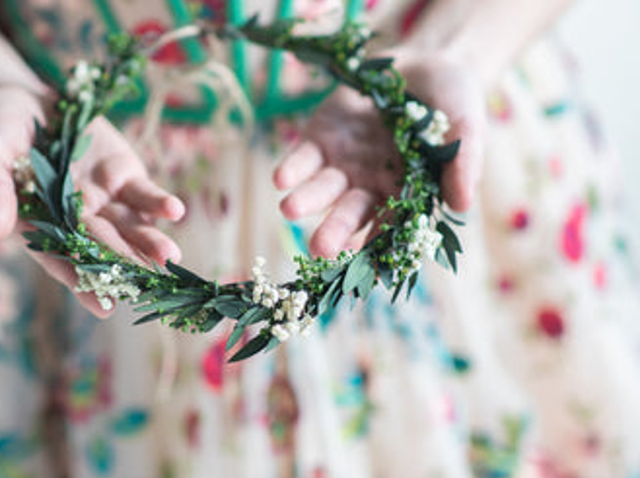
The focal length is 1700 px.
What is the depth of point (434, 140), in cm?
82.4
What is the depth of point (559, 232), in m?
1.021
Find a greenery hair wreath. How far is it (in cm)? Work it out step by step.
Position in the image: (255, 296)
Endpoints: (22, 206), (438, 195)
Apparent size = √((438 - 22)² + (206 - 195)²) = 416 px
Real size ≈ 19.0 cm
Distance = focal length × real size / apparent size = 1700 × 19.0 / 416 = 77.6 cm
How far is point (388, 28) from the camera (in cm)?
96.5
